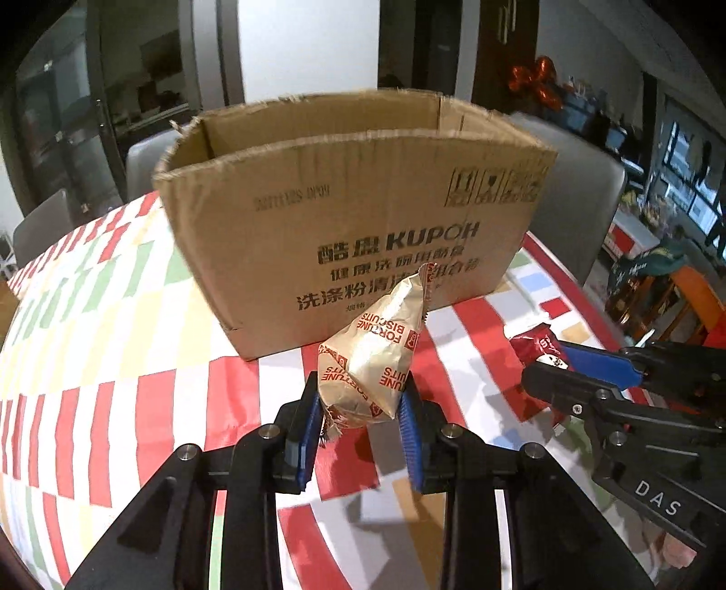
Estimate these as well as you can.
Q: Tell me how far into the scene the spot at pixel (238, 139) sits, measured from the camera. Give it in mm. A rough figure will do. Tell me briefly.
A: Approximately 188 millimeters.
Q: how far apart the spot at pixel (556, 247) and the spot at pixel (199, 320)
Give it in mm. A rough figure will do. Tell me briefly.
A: Around 719 millimeters.
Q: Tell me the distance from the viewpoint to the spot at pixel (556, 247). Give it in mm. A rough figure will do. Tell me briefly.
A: Depth: 544 millimeters.
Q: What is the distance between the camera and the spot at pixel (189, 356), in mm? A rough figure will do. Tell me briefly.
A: Depth: 197 millimeters.
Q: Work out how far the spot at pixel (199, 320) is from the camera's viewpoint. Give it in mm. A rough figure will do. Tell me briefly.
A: 222 millimeters or so.
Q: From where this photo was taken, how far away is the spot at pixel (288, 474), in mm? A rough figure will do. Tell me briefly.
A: It's about 66 millimeters away.
